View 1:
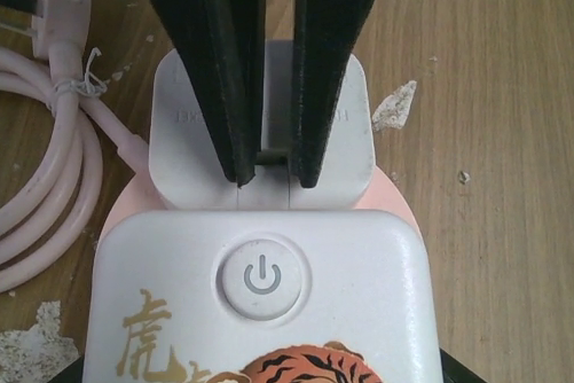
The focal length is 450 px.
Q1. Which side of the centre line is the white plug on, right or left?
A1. Left

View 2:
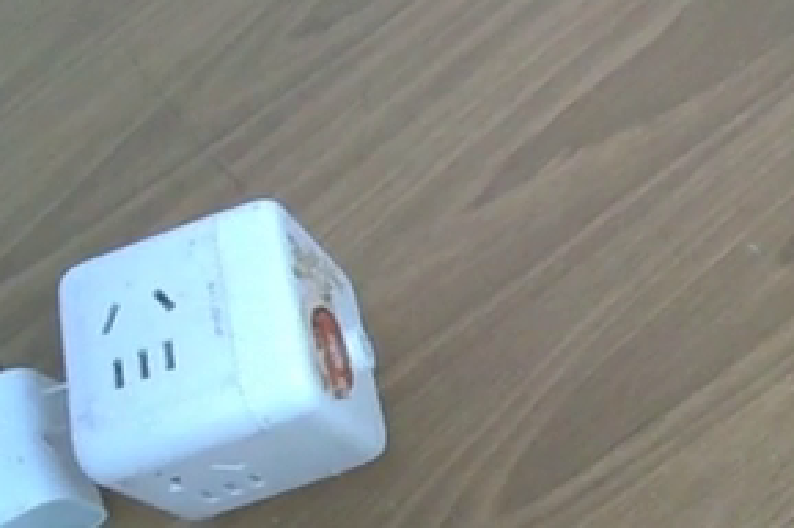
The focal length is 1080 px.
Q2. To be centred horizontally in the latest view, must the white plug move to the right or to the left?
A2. Right

